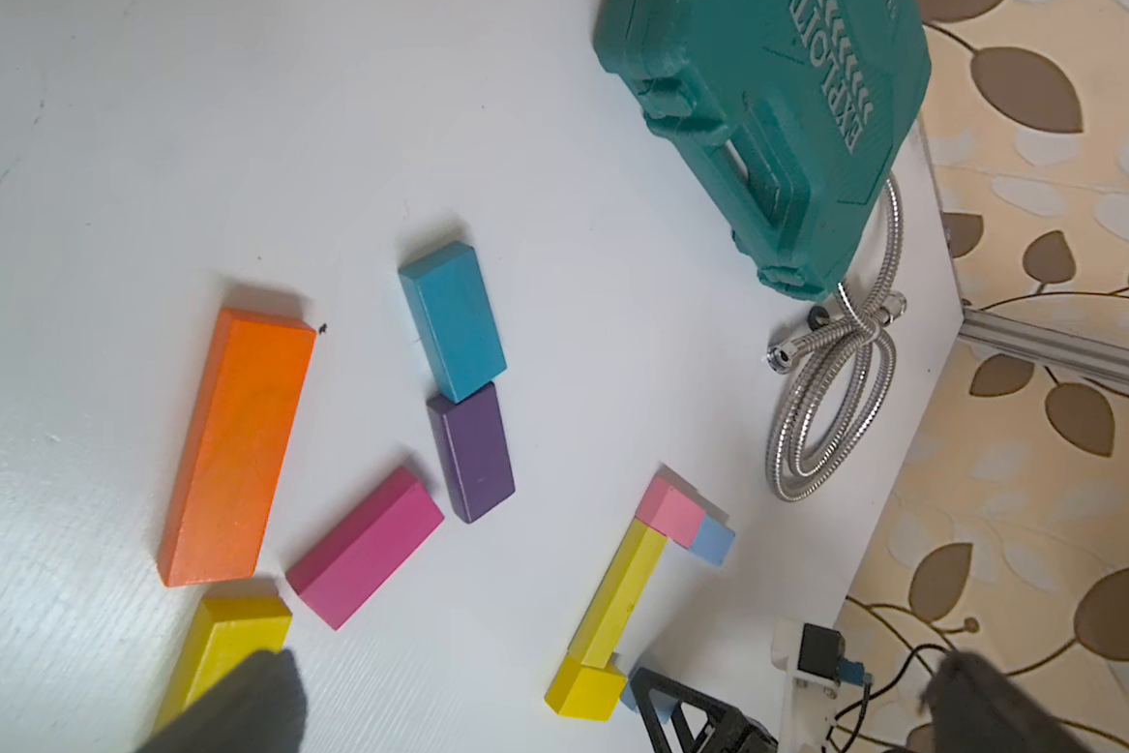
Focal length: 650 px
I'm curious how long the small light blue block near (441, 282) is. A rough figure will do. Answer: Around 6 cm long.
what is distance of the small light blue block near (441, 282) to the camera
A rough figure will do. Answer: The small light blue block near (441, 282) sits about 27 cm away.
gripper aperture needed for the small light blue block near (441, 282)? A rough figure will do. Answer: Something like 3 cm.
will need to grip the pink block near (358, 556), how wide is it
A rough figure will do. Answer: I'd say 3 cm.
